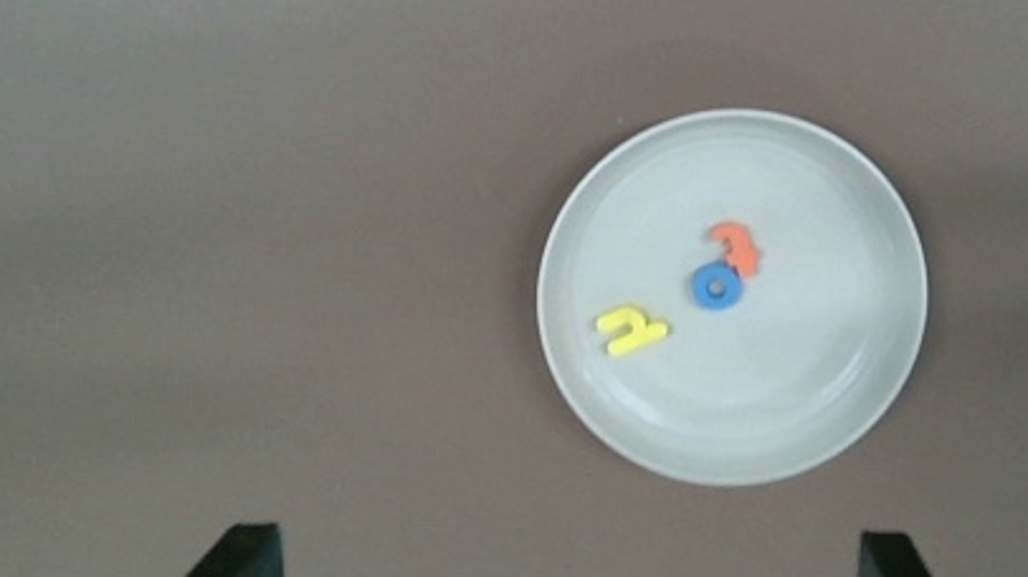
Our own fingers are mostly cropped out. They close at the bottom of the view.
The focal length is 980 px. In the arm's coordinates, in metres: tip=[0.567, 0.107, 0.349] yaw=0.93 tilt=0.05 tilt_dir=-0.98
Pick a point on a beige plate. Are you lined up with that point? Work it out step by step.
Beige plate: at (816, 373)
Spot straight below the gripper: (628, 201)
Offset right in the image ≈ 0.100 m
Offset up in the image ≈ -0.095 m
Image right, in the arm's axes = (cos(yaw), sin(yaw)) = (cos(0.93), sin(0.93)) = (0.598, 0.802)
Image up, in the arm's axes = (-sin(yaw), cos(yaw)) = (-0.802, 0.598)
Move = offset right · image right + offset up · image up = 0.100 · (0.598, 0.802) + (-0.095) · (-0.802, 0.598) = (0.136, 0.023) m
Goal = tip + move = (0.567, 0.107) + (0.136, 0.023) = (0.703, 0.130) m
Length of the move = √(0.136² + 0.023²) = 0.138 m
Lined up (within 0.02 m)? 0.138 ≥ 0.02, so no
